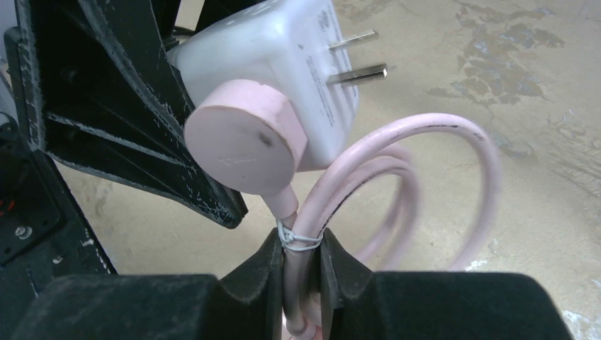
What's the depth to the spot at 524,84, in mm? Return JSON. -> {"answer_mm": 331}
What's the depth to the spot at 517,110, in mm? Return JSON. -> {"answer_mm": 317}
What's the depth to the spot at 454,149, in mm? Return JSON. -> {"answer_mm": 305}
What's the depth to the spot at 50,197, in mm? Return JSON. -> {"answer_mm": 332}
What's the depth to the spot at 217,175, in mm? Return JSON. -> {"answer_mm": 100}
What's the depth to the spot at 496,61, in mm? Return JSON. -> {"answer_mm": 351}
